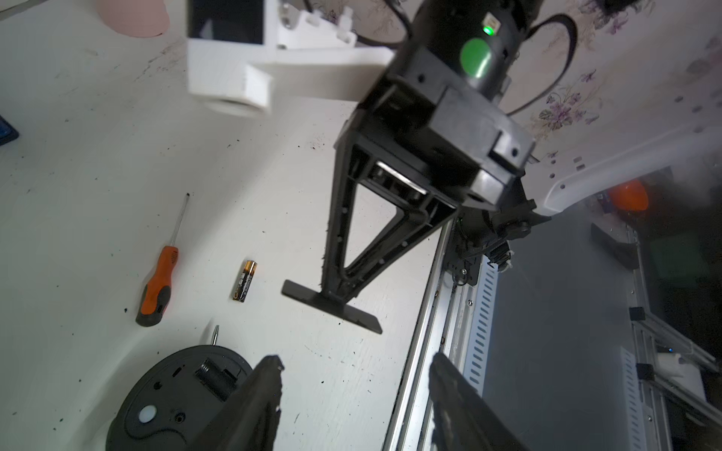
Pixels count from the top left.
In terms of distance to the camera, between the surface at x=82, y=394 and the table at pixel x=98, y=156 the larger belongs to the table at pixel x=98, y=156.
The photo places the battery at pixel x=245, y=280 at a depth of thirty-two centimetres.
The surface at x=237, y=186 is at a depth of thirty-seven centimetres.
